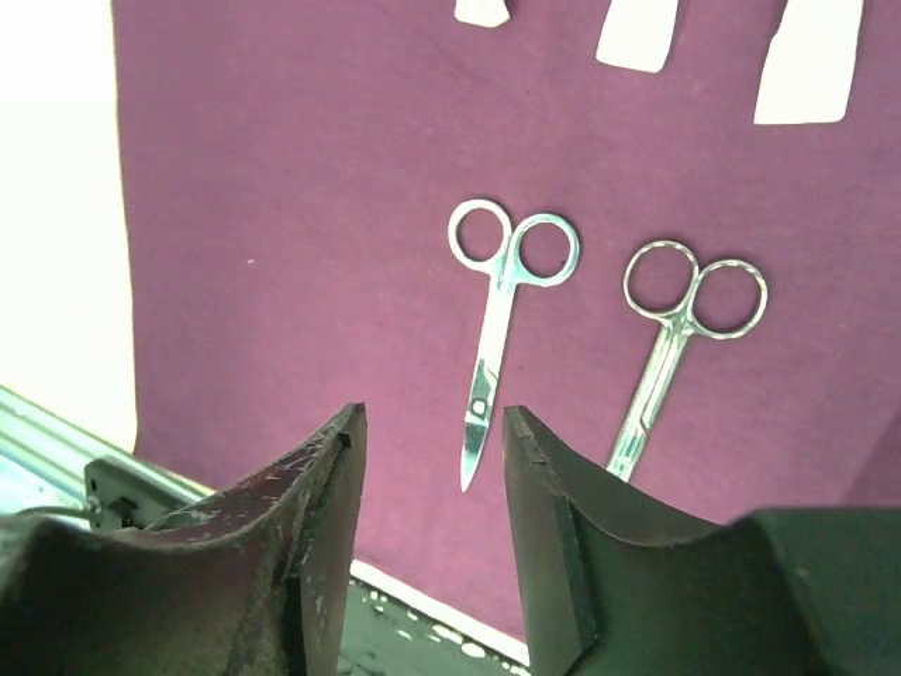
From the tips of the fingers, how far is it to the scissors at <504, 268>? A rough figure will do. -> 9 cm
How far forward of the tool tip is the purple cloth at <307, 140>, along the tool axis? A rough figure will do. -> 14 cm
sideways move needed to align with the purple cloth? A rough figure will do. -> left: 6 cm
